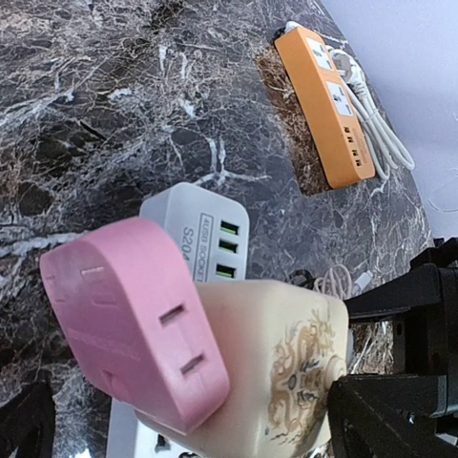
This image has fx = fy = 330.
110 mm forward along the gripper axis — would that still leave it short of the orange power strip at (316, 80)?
Yes.

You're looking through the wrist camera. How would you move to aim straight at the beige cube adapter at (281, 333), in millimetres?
You'd go 22 mm to the right and 30 mm up.

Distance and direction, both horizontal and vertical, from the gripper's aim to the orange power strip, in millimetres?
Translate 112 mm to the right and 105 mm up.

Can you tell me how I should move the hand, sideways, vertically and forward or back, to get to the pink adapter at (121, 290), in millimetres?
You'd move 15 mm to the left, 50 mm up and 9 mm back.

